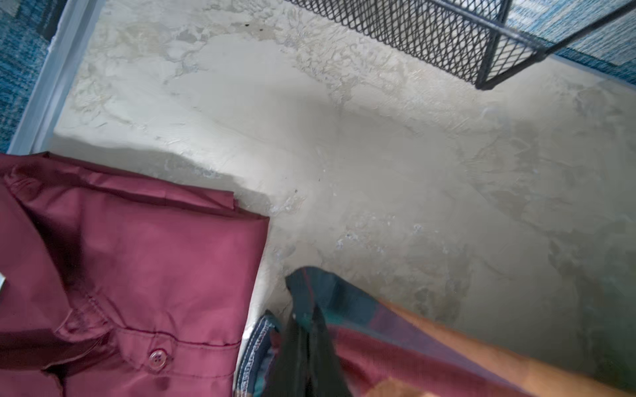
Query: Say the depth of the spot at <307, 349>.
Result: Estimated at 0.072 metres.
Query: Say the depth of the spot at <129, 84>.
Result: Estimated at 0.215 metres.
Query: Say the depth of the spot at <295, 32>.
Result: Estimated at 0.232 metres.
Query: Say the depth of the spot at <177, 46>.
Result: Estimated at 0.221 metres.
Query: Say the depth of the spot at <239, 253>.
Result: Estimated at 0.186 metres.
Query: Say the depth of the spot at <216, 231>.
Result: Estimated at 0.180 metres.
